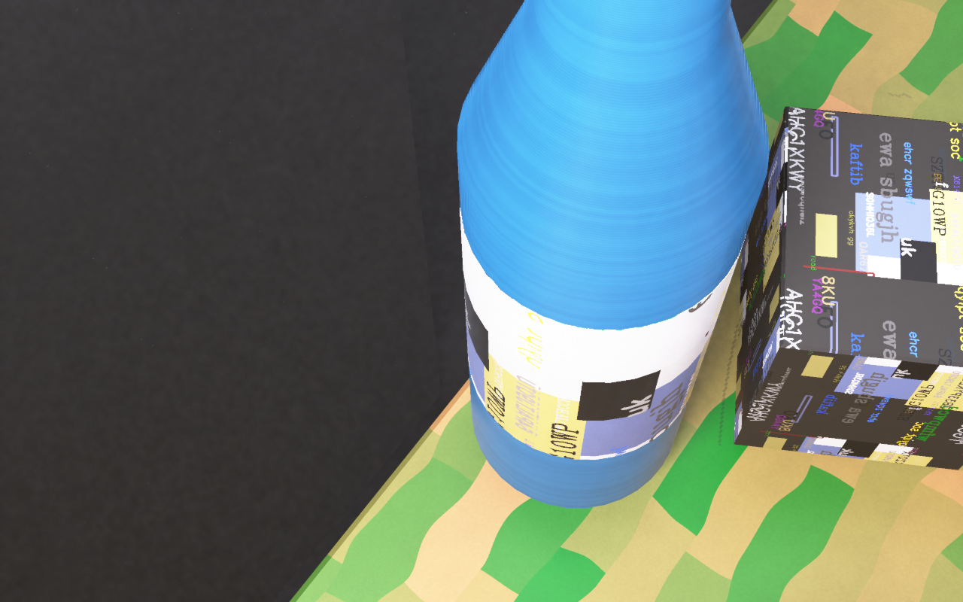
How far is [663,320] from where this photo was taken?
24.9 centimetres

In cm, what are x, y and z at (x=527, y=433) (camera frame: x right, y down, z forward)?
(1.1, 3.3, 31.0)

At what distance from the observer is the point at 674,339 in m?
0.26

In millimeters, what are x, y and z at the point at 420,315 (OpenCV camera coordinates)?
(-52, 12, 1067)

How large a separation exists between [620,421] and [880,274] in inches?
2.96

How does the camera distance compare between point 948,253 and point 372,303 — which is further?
point 372,303

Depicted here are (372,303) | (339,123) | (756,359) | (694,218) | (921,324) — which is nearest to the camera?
(694,218)

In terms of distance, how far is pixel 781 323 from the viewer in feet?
0.99

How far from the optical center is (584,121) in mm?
207

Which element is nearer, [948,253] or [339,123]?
[948,253]

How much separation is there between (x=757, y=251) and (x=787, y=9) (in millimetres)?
120

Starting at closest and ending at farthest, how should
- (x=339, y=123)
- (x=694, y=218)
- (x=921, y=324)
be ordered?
(x=694, y=218) → (x=921, y=324) → (x=339, y=123)

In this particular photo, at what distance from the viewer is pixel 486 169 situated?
0.23m

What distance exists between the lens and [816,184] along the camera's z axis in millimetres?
319

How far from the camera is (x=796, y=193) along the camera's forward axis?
0.32 m

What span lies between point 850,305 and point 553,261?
107mm

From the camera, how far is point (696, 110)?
207 millimetres

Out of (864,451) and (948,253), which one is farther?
(864,451)

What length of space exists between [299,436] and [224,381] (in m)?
0.18

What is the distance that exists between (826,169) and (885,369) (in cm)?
5.4

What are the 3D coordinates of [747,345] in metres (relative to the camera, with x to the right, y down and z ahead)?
(0.075, 0.013, 0.352)

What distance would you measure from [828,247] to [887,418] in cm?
5.2

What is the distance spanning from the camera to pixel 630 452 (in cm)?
31.7
